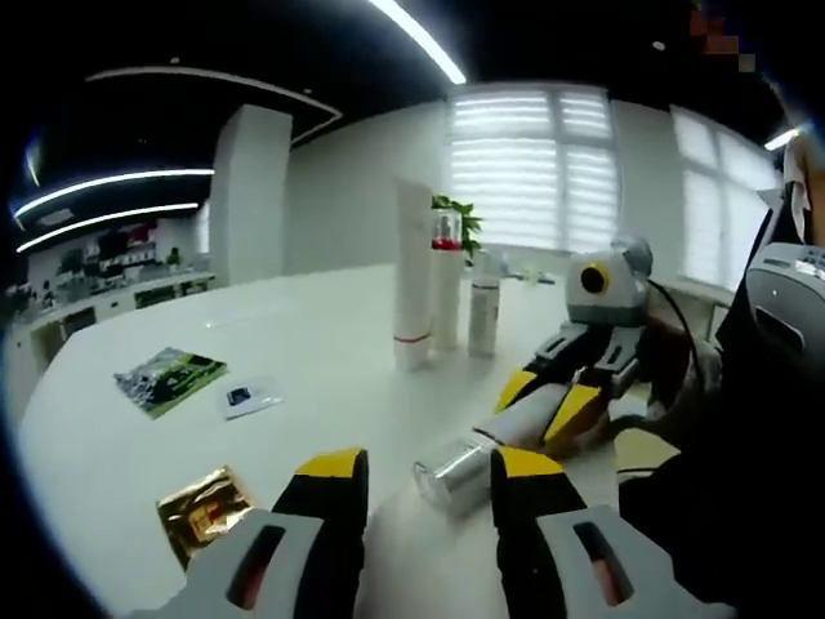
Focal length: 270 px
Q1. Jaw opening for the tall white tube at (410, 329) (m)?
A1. 0.033 m

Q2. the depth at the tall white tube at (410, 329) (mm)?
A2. 268 mm

